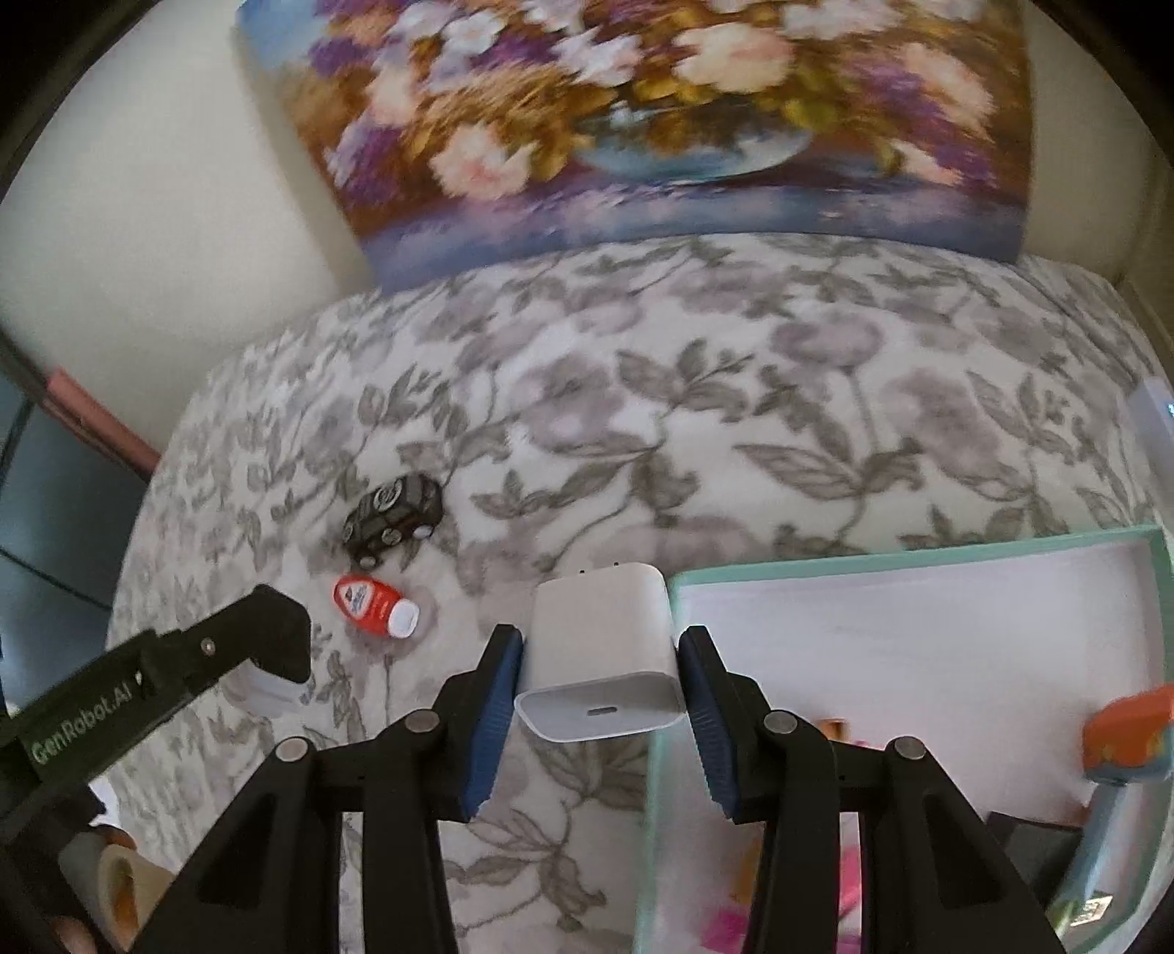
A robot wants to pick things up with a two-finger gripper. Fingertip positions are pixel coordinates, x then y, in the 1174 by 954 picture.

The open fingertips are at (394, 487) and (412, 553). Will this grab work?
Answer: Yes

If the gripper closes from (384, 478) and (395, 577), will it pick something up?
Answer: Yes

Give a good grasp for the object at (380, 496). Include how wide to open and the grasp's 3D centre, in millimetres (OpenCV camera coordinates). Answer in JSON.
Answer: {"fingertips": [[340, 553], [453, 490]], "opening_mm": 88, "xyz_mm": [-117, 4, 242]}

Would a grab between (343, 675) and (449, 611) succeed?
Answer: No

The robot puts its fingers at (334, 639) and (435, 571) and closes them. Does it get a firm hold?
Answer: Yes

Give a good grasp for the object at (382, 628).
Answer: [[365, 649], [392, 565]]

